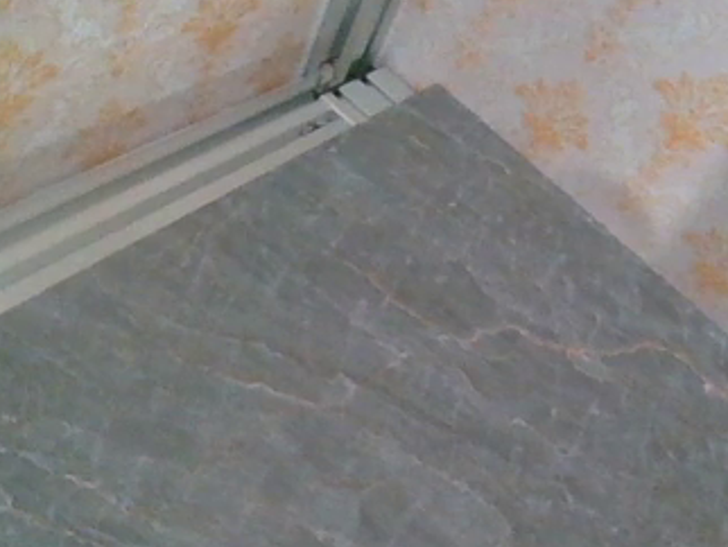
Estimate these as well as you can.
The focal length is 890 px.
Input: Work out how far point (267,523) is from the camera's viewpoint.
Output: 14.6 inches
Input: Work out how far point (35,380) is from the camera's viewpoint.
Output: 14.9 inches
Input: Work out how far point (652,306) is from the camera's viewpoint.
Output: 21.6 inches
